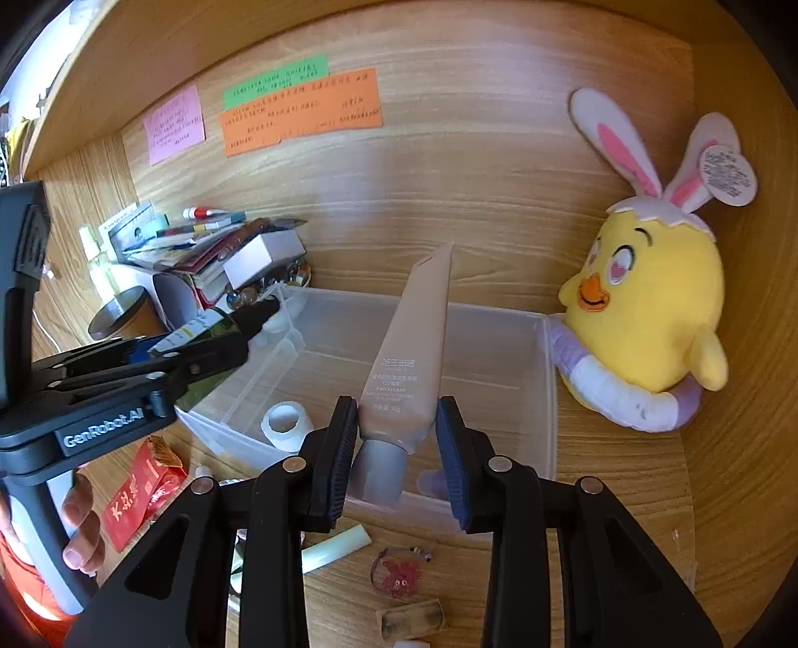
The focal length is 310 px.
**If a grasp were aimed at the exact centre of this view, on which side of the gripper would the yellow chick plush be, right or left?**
right

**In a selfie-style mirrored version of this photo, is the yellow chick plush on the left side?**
yes

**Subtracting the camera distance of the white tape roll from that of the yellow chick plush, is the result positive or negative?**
negative

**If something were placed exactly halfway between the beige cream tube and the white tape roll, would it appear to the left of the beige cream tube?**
yes

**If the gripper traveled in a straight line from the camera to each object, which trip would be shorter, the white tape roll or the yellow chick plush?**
the yellow chick plush

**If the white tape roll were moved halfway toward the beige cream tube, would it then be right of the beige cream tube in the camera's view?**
no

